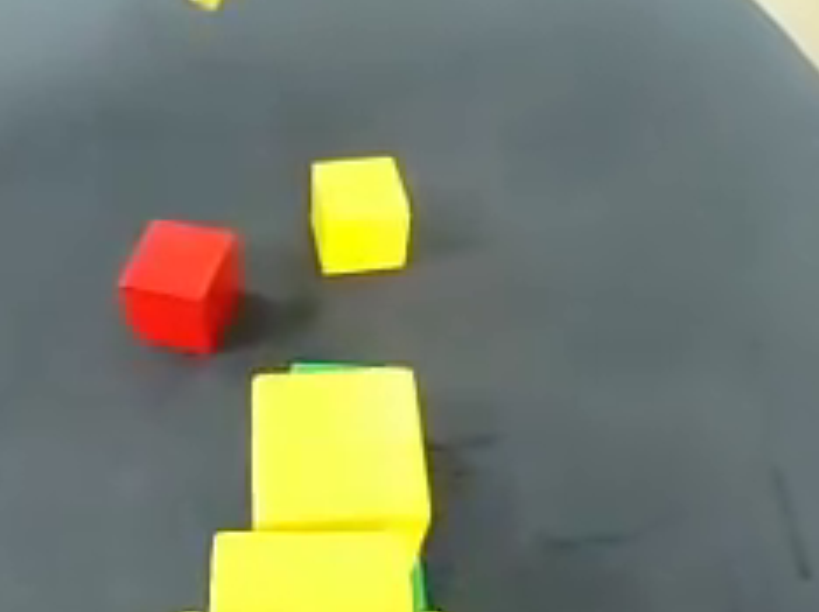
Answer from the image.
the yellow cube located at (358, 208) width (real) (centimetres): 3.2
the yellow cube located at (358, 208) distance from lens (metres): 0.251
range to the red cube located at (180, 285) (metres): 0.229
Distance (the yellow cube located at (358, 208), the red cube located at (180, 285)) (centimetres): 6.7
